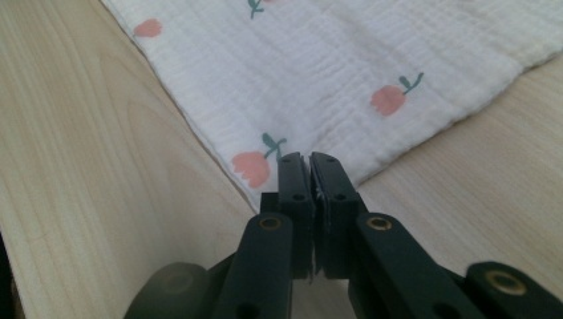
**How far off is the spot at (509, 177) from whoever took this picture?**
11.0 centimetres

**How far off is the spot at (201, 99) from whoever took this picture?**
13.6 centimetres

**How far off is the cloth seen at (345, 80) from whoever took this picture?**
13.4 centimetres

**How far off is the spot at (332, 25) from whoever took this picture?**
14.8 centimetres

